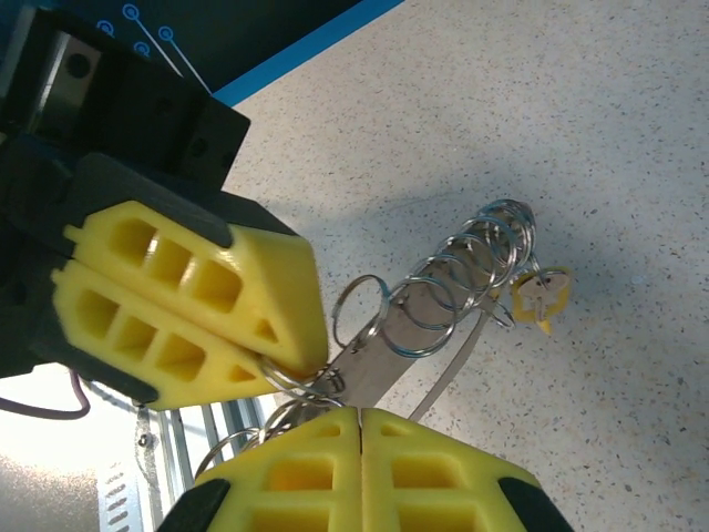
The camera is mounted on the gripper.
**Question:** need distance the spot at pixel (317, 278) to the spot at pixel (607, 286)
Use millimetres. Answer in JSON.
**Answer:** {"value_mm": 271}

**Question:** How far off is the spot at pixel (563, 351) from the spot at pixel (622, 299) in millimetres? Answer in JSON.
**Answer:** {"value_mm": 56}

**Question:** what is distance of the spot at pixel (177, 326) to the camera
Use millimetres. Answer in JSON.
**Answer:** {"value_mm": 104}

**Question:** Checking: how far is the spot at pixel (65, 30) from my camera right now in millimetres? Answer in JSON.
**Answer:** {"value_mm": 108}

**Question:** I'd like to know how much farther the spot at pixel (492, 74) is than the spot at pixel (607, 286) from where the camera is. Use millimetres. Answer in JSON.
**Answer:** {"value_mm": 136}

